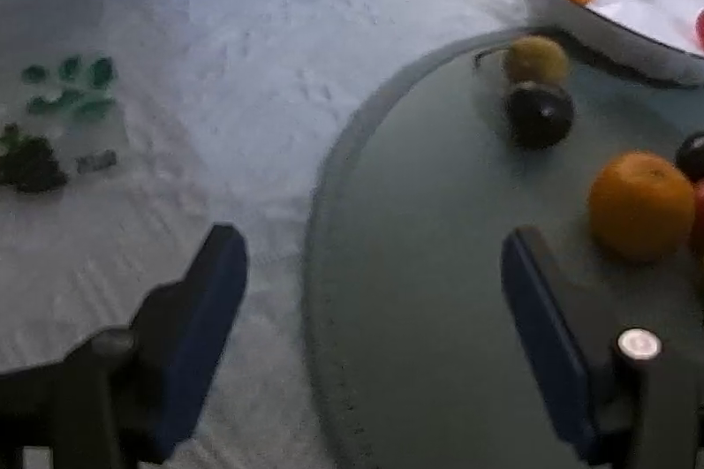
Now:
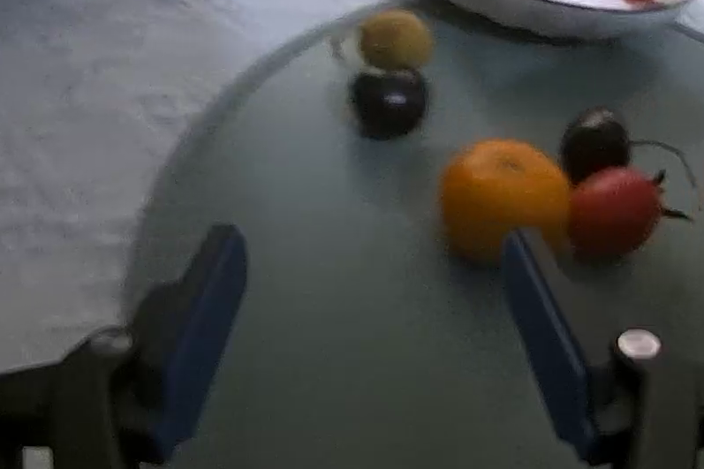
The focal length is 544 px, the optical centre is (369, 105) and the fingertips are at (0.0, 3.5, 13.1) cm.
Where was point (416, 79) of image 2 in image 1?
[564, 97]
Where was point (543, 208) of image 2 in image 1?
[680, 212]
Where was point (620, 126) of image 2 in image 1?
out of view
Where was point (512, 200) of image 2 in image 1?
[657, 204]
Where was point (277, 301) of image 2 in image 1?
[426, 289]
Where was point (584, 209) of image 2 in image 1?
[702, 217]
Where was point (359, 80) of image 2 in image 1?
[514, 93]
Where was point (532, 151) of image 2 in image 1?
[667, 164]
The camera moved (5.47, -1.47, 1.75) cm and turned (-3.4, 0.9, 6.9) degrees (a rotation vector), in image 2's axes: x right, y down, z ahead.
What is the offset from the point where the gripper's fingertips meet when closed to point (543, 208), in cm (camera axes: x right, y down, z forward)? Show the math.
Same point in image 1: (680, 212)
Lens distortion: too large to triangulate
Depth ≈ 14.1 cm
Right of the camera ≈ 4.7 cm
Down from the camera ≈ 2.8 cm
Offset = (right, down, depth) - fingertips = (4.7, 2.8, 14.1) - (0.0, 3.5, 13.1) = (4.7, -0.7, 1.0) cm
Is that point where the fingertips would close? maybe
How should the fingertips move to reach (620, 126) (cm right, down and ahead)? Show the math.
Same point in image 1: out of view, so can't triangulate
Depth ≈ 17.1 cm
Right of the camera ≈ 8.5 cm
Down from the camera ≈ 0.7 cm
Offset = (right, down, depth) - fingertips = (8.5, 0.7, 17.1) - (0.0, 3.5, 13.1) = (8.5, -2.8, 4.0) cm
Is that point where the fingertips would close? no
